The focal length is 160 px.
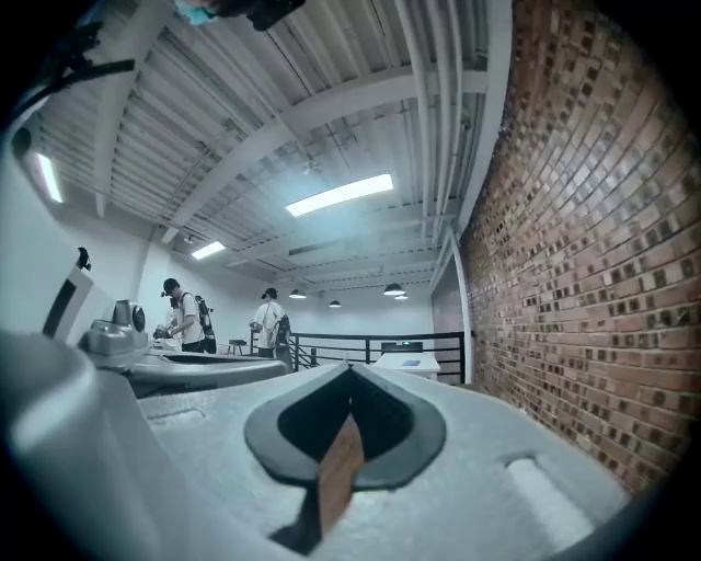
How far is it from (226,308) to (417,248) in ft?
18.13

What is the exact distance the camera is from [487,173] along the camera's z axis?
1100 mm

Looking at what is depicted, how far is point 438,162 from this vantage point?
170.2cm

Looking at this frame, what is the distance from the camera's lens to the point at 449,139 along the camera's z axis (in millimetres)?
1078

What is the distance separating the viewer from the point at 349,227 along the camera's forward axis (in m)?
2.82

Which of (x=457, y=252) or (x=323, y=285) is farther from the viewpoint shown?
(x=323, y=285)

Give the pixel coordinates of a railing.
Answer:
(351, 341)

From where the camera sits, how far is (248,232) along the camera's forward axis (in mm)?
3209

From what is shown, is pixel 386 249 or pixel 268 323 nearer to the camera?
pixel 268 323

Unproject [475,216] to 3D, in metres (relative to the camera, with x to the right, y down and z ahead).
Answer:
(1.427, -0.760, 1.596)

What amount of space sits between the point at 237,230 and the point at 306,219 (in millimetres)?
1611

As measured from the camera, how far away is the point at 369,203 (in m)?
2.56

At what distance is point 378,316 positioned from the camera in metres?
6.67

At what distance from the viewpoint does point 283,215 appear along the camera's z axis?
2.77 m

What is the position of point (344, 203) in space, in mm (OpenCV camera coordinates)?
(-131, -1280, 2554)

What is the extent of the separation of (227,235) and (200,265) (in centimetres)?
134.2

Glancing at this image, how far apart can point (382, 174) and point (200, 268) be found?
479.8cm

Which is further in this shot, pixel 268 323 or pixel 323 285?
pixel 323 285
